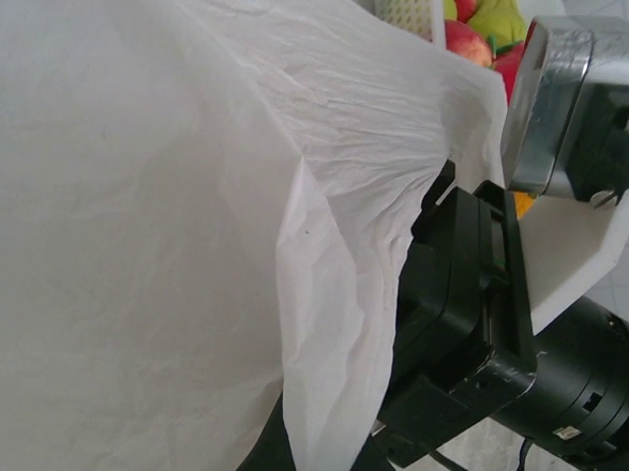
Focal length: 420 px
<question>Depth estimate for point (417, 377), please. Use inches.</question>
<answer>4.3 inches.</answer>
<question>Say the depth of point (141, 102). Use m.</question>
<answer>0.244 meters.</answer>
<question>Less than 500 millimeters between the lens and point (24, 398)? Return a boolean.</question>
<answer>True</answer>
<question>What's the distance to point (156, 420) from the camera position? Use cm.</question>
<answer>23.8 centimeters.</answer>
